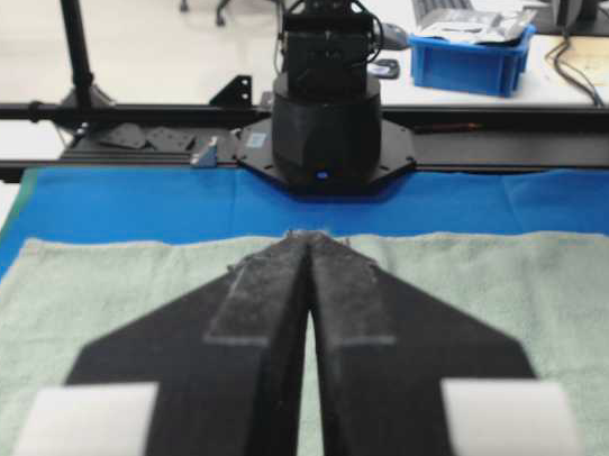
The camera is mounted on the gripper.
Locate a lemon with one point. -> lemon not found
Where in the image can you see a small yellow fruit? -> no small yellow fruit visible
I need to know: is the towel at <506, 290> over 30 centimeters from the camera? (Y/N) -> Y
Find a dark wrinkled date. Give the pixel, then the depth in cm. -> no dark wrinkled date visible
